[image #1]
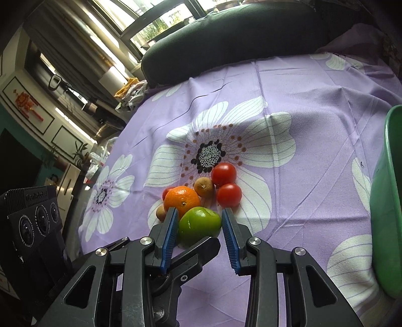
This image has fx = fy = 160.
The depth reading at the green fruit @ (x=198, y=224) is 12 cm.
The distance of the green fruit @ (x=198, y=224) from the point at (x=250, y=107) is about 19 cm.
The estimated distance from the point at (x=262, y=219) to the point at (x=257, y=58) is 45 cm.
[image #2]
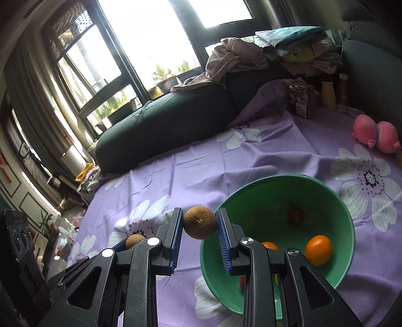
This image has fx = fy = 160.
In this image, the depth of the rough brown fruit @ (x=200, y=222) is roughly 10 cm.
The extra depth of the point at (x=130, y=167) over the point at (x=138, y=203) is 25 cm.
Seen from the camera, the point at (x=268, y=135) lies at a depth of 41 cm.
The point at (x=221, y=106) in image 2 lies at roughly 55 cm from the camera.
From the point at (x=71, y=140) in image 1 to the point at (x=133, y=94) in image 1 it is 176 cm.
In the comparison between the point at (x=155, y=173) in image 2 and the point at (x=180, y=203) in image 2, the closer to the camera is the point at (x=180, y=203) in image 2.
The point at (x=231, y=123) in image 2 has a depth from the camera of 57 cm.
